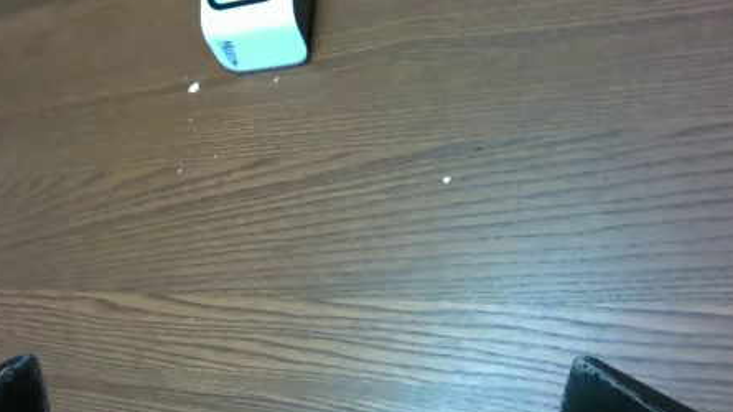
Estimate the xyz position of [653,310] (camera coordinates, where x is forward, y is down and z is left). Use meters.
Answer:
(0.340, 0.061, -0.168)

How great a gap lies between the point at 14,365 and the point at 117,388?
0.381 m

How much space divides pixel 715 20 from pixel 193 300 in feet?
1.423

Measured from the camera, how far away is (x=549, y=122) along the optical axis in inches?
15.71

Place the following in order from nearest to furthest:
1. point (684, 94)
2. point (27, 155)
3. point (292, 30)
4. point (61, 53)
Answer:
point (684, 94) < point (292, 30) < point (27, 155) < point (61, 53)

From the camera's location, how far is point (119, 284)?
0.449 meters

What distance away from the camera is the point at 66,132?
0.539 meters

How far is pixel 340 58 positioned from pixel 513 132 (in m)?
0.166

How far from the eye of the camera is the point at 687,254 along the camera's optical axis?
0.346m

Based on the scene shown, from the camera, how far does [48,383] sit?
1.420 feet

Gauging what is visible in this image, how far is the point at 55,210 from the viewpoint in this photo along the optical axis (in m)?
0.503

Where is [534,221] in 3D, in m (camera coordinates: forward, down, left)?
(0.376, 0.010, -0.111)

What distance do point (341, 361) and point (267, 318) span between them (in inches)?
2.62

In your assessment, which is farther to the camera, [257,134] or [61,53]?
[61,53]

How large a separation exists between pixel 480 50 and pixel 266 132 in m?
0.191

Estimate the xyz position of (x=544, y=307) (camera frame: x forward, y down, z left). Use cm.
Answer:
(35.5, 6.4, -11.1)

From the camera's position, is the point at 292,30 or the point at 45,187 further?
the point at 45,187

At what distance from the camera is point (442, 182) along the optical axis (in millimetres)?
404

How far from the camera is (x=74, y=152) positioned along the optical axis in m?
0.523

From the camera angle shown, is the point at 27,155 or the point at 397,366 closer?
the point at 397,366

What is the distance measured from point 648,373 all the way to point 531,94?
200mm

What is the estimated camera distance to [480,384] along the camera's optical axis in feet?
1.142

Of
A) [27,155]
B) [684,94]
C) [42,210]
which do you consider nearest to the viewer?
[684,94]
